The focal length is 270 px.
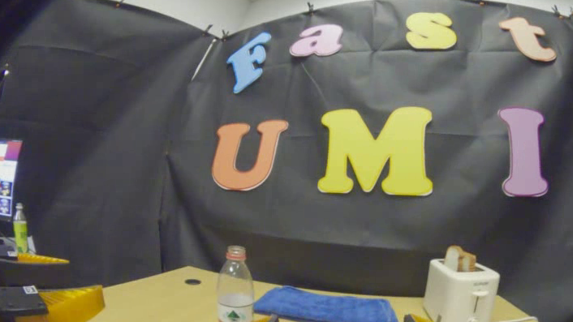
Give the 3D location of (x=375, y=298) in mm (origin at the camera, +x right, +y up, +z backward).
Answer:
(244, -431, -629)

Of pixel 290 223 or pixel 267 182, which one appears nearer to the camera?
pixel 290 223

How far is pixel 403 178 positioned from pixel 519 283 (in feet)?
1.642

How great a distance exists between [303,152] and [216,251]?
0.509 m

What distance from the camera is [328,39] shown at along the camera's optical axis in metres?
0.964

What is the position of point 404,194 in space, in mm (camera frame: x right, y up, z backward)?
(319, -93, -672)

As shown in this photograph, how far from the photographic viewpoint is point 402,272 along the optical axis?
0.620 meters

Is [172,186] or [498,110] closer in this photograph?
[498,110]

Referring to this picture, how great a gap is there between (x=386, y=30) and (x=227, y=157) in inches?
31.37

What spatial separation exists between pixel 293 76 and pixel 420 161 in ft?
1.941

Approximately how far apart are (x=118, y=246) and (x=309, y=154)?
2.925 ft

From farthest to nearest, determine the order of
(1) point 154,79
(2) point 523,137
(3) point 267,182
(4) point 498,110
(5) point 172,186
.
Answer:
(1) point 154,79
(5) point 172,186
(3) point 267,182
(4) point 498,110
(2) point 523,137

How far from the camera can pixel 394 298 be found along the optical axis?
1.988 ft

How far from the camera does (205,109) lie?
1.119 m

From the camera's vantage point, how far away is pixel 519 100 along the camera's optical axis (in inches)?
21.79

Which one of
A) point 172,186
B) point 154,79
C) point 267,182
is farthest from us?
point 154,79

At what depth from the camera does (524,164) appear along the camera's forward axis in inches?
20.27

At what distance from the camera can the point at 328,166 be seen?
80.1 centimetres

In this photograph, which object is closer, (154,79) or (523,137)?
(523,137)

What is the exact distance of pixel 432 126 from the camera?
0.679 meters

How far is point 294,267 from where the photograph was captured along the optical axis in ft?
2.514

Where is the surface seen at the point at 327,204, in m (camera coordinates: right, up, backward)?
(0.120, -0.143, -0.767)

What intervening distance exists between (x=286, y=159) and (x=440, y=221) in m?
0.519
